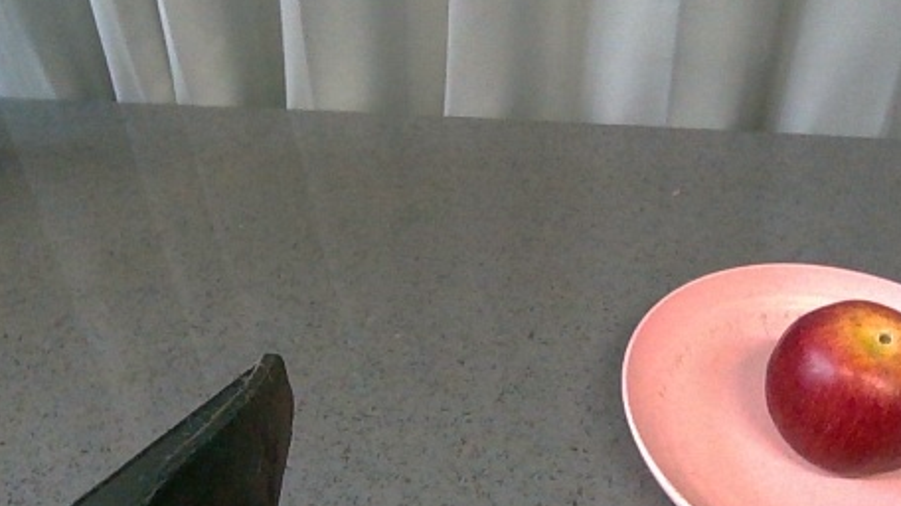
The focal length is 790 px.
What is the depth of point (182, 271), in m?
0.54
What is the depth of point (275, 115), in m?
0.76
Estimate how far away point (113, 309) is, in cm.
50.0
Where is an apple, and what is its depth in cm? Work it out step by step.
Location: (850, 382)
Edges: (830, 468), (870, 303)
Size in pixels = sqrt((870 - 830)**2 + (468 - 303)**2) = 170 px
Physical size ~ 7.9 cm
Distance = focal length * physical size / size in pixels = 790 * 7.9 / 170 = 36.7 cm
